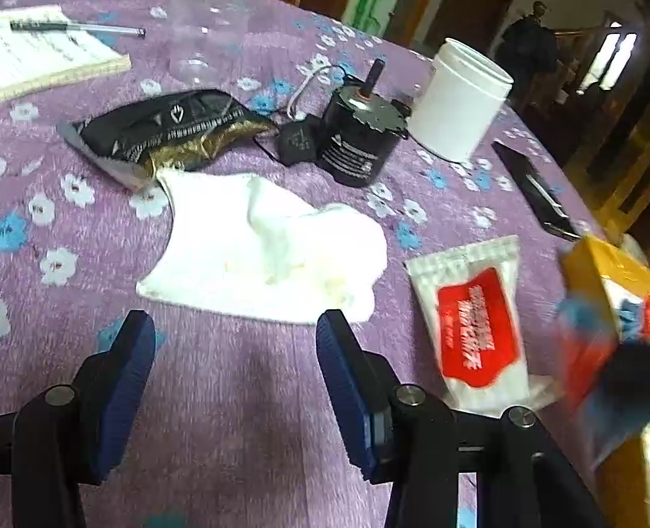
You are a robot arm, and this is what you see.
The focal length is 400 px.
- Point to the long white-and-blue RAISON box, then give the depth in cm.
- I can't find the long white-and-blue RAISON box in this picture.
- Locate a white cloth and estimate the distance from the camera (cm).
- x=267, y=246, 20.1 centimeters
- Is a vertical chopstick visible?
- No
